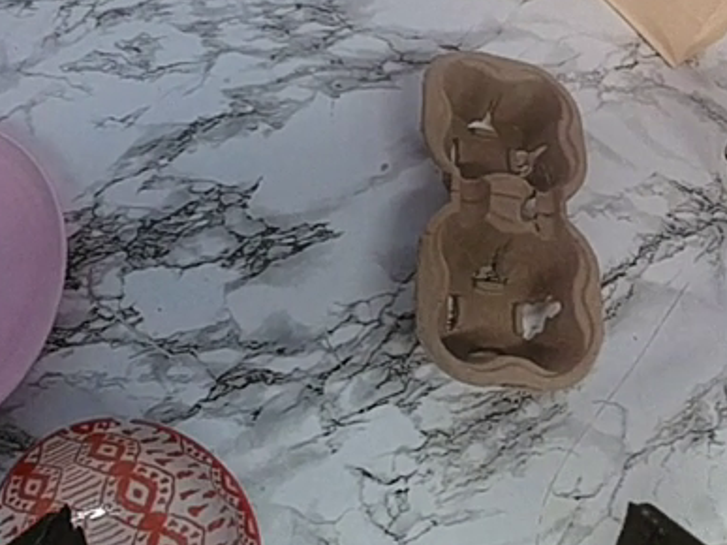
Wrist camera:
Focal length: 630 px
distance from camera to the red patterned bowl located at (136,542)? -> The z-distance from the camera to the red patterned bowl located at (136,542) is 274 millimetres.
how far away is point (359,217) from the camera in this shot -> Relative to the camera, point (359,217) sits at a depth of 373 millimetres.
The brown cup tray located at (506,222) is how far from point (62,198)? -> Point (62,198) and the brown cup tray located at (506,222) are 256 millimetres apart.
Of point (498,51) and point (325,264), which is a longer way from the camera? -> From the camera's viewpoint, the farther of point (498,51) and point (325,264) is point (498,51).
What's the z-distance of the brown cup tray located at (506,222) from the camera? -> The camera's distance to the brown cup tray located at (506,222) comes out to 340 millimetres.
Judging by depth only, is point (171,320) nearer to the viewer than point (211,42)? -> yes
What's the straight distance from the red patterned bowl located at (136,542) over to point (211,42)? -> The estimated distance from point (211,42) to the red patterned bowl located at (136,542) is 317 millimetres.
